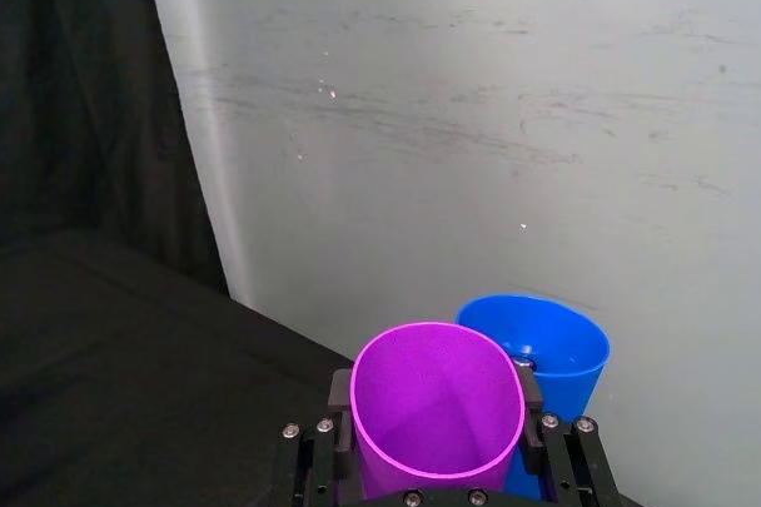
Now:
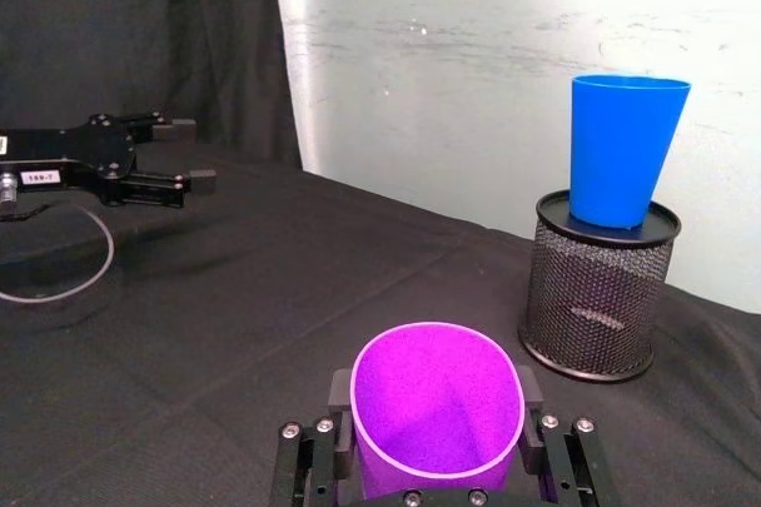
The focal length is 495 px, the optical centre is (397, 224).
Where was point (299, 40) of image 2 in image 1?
[203, 93]
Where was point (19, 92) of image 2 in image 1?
out of view
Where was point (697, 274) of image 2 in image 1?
[638, 372]
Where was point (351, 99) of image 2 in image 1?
[263, 160]
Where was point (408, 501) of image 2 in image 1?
on the gripper
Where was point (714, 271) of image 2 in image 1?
[654, 369]
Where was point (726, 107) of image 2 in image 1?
[659, 201]
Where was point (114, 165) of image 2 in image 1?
out of view
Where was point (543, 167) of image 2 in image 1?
[470, 248]
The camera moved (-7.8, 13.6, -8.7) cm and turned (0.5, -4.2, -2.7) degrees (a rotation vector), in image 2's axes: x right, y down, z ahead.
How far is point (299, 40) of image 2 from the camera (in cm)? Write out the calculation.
Match in image 1: (203, 93)
Lens distortion: small
With the camera's turn undone = (203, 93) rotated by (-0.5, 4.2, 2.7) degrees = (250, 93)
Shift in y = 93 - 40 = 53 px
Pixels from centre = 93 - 224 = -131 px
Depth = (focal length × move down - pixels from centre × move ahead) / shift = (495 × 13.6 - (-131) × (-8.7)) / 53 = (6732 - 1139.7) / 53 = 5592.3 / 53 = 105.5 cm
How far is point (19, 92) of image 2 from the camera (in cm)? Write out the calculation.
Match in image 1: out of view, so can't triangulate
Depth ≈ 72.3 cm
